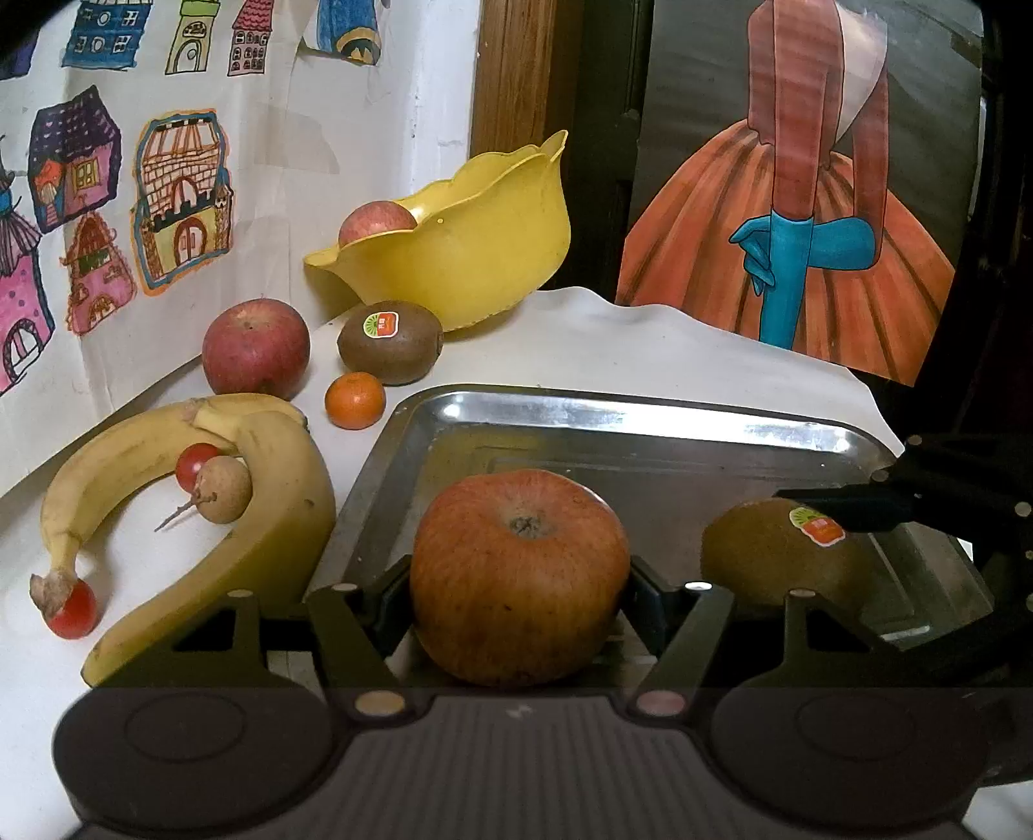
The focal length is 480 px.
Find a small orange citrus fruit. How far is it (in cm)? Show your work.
Pixel: (356, 401)
Opposite edges: (355, 372), (355, 430)
Span in pixels = 430 - 372 = 58 px
Actual span ≈ 3.1 cm
Distance = focal length · actual span / span in pixels = 480 · 3.1 / 58 = 25.7 cm
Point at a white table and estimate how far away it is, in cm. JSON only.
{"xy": [646, 343], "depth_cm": 39.4}
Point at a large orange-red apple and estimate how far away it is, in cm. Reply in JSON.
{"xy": [520, 576], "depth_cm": 11.0}
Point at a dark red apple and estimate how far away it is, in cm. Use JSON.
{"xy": [255, 346], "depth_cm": 23.0}
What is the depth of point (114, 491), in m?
0.16
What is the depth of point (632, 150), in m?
0.58
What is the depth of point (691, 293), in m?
0.69
